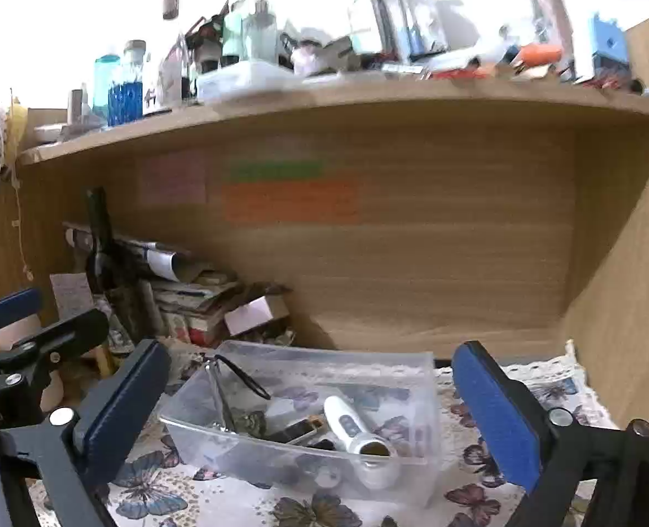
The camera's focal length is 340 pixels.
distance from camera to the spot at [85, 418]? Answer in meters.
0.064 m.
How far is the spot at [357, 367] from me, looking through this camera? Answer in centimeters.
45.3 cm.
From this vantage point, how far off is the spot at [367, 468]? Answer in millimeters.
238 mm.
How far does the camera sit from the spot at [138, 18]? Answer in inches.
17.7 in.
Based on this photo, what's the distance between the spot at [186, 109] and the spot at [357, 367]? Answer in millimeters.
376 mm.
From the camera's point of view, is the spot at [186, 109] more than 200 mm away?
Yes.
